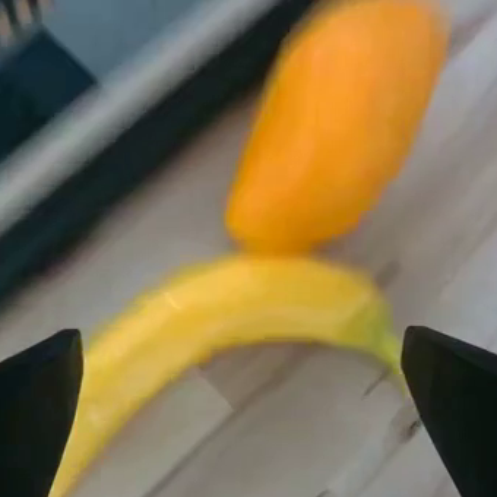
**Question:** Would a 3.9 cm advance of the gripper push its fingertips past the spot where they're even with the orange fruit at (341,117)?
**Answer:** No.

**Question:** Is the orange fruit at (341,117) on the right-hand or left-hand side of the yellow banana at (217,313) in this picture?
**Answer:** right

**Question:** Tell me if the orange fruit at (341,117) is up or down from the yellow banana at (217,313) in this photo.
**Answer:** up

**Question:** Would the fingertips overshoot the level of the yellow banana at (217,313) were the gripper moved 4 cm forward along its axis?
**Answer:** No.

